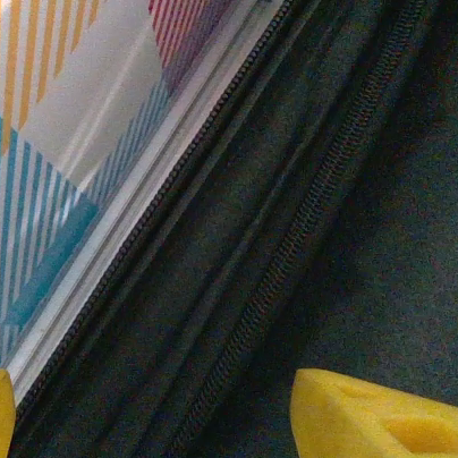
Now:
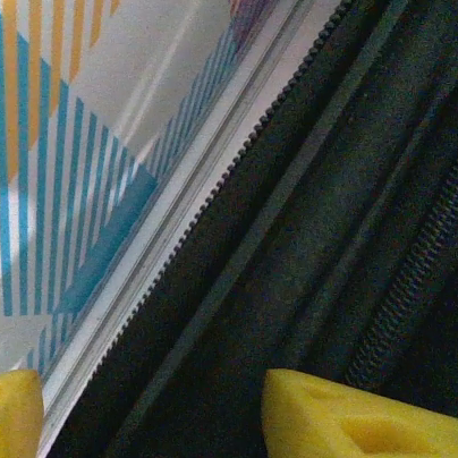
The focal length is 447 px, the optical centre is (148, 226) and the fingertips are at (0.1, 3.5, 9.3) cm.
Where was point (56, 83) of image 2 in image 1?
[7, 131]
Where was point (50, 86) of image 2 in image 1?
[2, 133]
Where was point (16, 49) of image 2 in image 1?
out of view
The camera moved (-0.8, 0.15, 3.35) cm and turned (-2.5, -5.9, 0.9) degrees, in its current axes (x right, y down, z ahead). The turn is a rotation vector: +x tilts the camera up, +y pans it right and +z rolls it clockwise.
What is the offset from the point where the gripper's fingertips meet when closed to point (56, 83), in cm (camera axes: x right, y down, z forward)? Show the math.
In image 1: (7, 131)
Lens distortion: small
Without the rotation = (7, 131) rotated by (2.5, 5.9, -0.9) degrees = (53, 115)
Shift in y = 115 - 83 = 32 px
Pixels from centre = 115 - 226 = -111 px
Depth = (focal length × move down - pixels from centre × move ahead) / shift = (447 × 0.15 - (-111) × 3.35) / 32 = (67.05 - (-371.85)) / 32 = 438.9 / 32 = 13.7 cm
Right of the camera = (x - centre x) × depth / focal length = (56 - 148) × 13.7 / 447 = -2.8 cm
Down from the camera = (y - centre y) × depth / focal length = (83 - 226) × 13.7 / 447 = -4.4 cm
From the fingertips = (right, down, depth) - fingertips = (-2.8, -4.4, 13.7) - (0.1, 3.5, 9.3) = (-2.9, -7.9, 4.4) cm
Is that point where the fingertips would close? no
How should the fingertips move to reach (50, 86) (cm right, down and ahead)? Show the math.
In image 1: (2, 133)
Lens distortion: small
Without the rotation = (2, 133) rotated by (2.5, 5.9, -0.9) degrees = (49, 117)
Shift in y = 117 - 86 = 31 px
Pixels from centre = 117 - 226 = -109 px
Depth = (focal length × move down - pixels from centre × move ahead) / shift = (447 × 0.15 - (-109) × 3.35) / 31 = (67.05 - (-365.15)) / 31 = 432.2 / 31 = 13.9 cm
Right of the camera = (x - centre x) × depth / focal length = (50 - 148) × 13.9 / 447 = -3.0 cm
Down from the camera = (y - centre y) × depth / focal length = (86 - 226) × 13.9 / 447 = -4.4 cm
From the fingertips = (right, down, depth) - fingertips = (-3.0, -4.4, 13.9) - (0.1, 3.5, 9.3) = (-3.1, -7.9, 4.6) cm
Is that point where the fingertips would close? no
